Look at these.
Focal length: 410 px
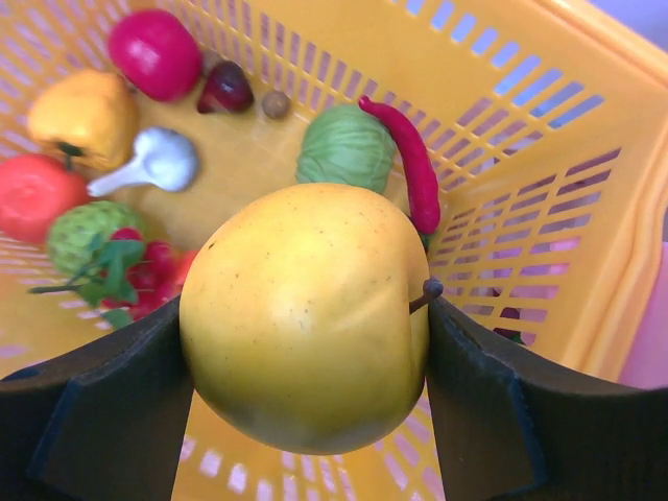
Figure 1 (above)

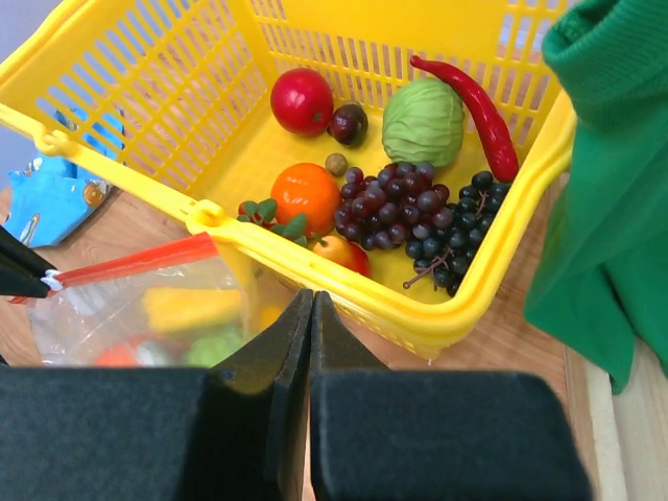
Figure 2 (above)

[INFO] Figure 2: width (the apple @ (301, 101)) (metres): 0.079
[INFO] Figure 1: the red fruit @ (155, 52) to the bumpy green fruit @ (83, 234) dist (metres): 0.169
